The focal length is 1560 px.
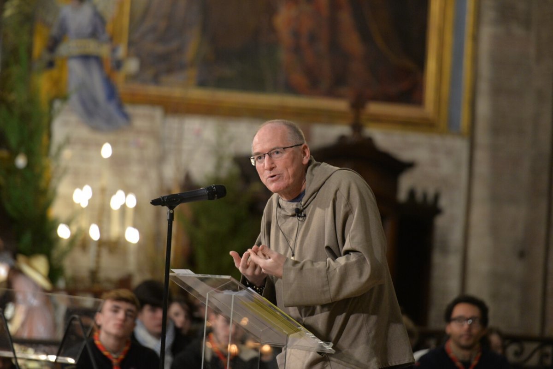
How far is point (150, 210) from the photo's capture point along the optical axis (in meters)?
20.7

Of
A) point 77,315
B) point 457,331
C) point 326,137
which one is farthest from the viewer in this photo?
point 326,137

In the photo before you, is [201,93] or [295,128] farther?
[201,93]

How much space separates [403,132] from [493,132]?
134 cm

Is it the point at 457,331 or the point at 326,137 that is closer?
the point at 457,331

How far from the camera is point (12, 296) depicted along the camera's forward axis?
8.59m

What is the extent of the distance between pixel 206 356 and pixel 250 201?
1384cm

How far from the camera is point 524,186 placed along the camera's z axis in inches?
868

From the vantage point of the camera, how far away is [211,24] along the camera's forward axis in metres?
21.4

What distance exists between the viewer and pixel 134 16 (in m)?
21.1

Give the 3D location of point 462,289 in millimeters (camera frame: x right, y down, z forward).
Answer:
(2592, 1464, 21625)

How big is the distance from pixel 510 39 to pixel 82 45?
6200 mm

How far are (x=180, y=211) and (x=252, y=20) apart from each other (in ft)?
10.7

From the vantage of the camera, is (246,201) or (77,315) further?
(246,201)

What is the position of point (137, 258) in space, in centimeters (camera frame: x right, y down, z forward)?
(-181, 96, 2016)

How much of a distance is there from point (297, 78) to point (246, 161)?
1.82 meters

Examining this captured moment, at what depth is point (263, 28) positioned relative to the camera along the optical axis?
21578 mm

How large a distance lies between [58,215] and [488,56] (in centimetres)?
664

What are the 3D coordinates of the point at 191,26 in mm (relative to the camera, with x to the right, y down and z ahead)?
(-1173, -2173, 21344)

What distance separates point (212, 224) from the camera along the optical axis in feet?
62.3

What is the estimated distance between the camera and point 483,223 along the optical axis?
21875mm

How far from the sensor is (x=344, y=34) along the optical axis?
2195cm

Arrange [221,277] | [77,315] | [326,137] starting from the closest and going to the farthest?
[221,277] < [77,315] < [326,137]
